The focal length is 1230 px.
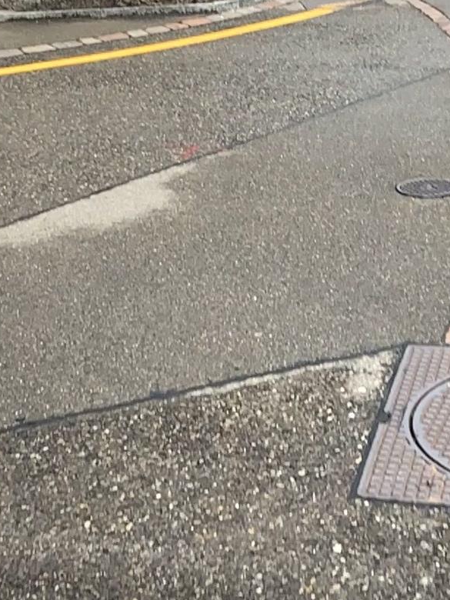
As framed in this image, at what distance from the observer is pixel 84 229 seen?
179 inches

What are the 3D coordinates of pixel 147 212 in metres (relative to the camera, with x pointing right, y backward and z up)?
(-0.30, -4.73, 0.34)

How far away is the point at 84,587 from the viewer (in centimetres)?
257

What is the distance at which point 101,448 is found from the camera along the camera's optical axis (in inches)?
121

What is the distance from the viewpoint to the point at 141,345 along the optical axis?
3.59m

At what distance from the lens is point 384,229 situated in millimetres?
4317

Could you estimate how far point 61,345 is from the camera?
3.62 m

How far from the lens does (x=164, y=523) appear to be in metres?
2.76

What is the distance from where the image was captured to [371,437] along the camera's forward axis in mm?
3048

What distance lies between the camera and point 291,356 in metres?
3.47
